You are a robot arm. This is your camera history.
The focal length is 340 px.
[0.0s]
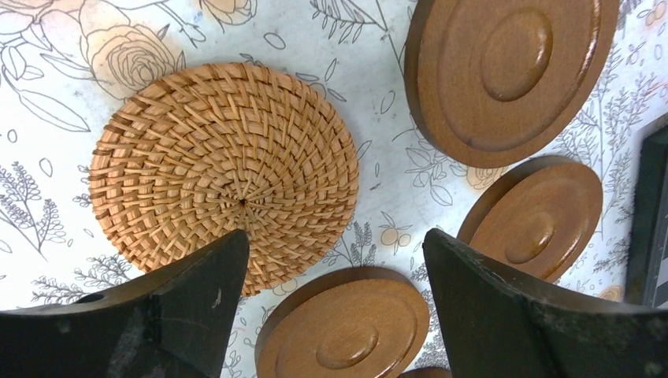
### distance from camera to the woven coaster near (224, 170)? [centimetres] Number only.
13.8

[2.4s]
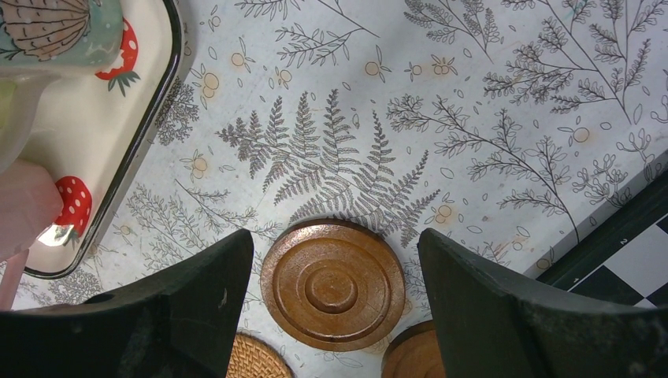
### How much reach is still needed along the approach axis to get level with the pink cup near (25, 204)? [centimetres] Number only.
6.4

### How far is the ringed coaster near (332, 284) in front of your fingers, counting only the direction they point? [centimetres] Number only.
3.1

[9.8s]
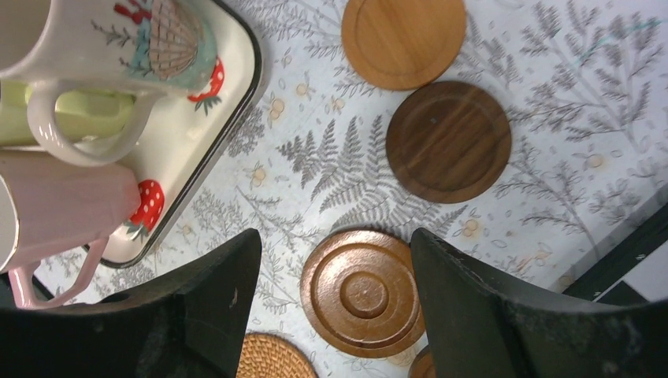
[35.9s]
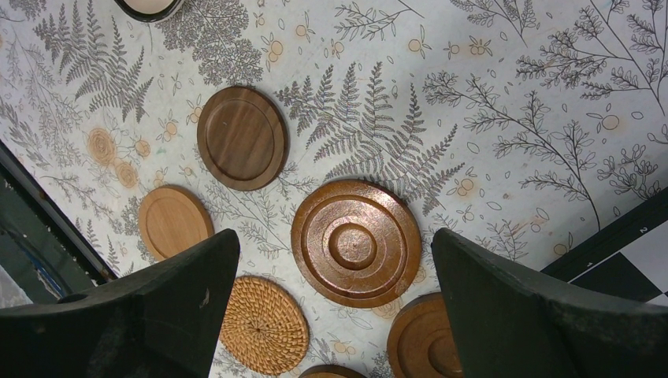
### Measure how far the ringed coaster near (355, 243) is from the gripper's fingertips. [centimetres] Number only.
13.5

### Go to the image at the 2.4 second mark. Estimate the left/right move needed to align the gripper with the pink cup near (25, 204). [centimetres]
21.9 to the left

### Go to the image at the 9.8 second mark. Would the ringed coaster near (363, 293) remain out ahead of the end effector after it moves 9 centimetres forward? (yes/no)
No.

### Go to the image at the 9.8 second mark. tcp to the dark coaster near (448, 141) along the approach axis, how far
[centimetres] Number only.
10.9

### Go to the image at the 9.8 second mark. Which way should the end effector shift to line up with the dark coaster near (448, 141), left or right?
right

